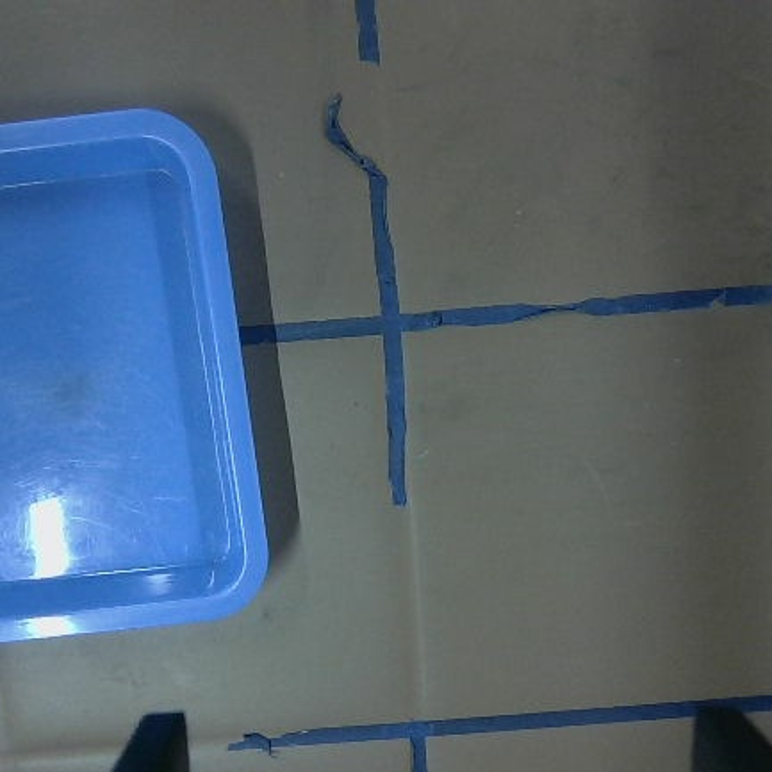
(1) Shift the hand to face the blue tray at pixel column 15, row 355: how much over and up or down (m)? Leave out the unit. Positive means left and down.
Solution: [0.210, -0.064]
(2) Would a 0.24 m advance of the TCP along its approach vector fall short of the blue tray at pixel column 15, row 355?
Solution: yes
